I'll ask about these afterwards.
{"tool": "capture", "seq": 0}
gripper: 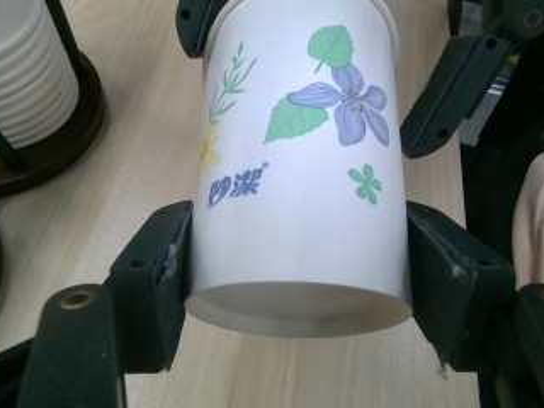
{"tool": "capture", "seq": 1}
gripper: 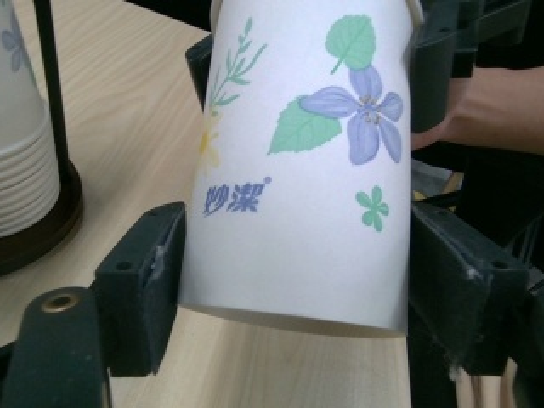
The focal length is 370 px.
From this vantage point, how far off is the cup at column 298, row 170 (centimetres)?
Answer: 7 centimeters
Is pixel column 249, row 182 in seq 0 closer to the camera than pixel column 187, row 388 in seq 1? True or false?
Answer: true
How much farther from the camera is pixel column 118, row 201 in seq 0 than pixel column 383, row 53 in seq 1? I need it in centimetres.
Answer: 10 centimeters
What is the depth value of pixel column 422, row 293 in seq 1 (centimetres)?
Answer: 9 centimeters
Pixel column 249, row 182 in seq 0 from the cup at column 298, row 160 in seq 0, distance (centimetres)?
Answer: 1 centimeter
